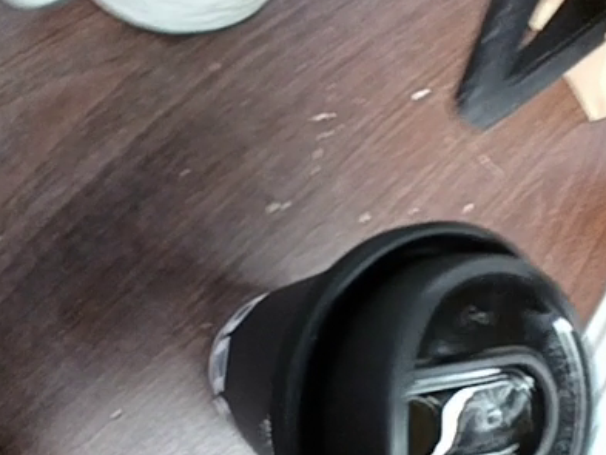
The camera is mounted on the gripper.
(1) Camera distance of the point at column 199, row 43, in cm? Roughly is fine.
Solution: 21 cm
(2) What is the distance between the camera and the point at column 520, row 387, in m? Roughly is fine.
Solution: 0.10 m
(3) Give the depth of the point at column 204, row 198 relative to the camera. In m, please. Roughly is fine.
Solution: 0.21 m
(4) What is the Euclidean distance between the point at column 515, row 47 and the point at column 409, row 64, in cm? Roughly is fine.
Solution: 15 cm
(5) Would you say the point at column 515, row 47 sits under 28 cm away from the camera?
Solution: yep
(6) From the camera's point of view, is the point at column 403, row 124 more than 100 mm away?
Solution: yep
